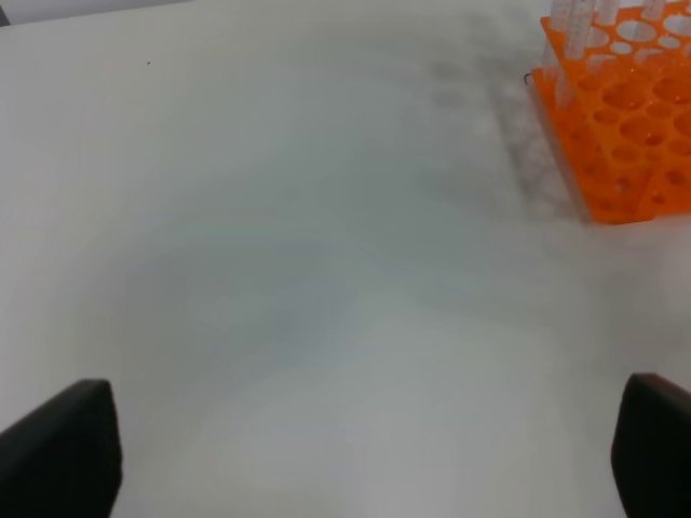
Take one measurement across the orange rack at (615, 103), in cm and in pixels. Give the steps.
Physical size ≈ 13.3 cm
Edge pixels: (611, 25), (611, 223)
Size in the image = 223 − 25 = 198 px
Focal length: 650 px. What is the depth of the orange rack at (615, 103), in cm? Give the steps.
Distance = focal length × physical size / size in the image = 650 × 13.3 / 198 = 43.7 cm
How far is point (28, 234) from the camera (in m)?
0.428
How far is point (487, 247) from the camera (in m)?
0.415
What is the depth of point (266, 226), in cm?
43.0
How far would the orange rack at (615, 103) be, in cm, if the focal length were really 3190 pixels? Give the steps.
Distance = focal length × physical size / size in the image = 3190 × 13.3 / 198 = 214.3 cm
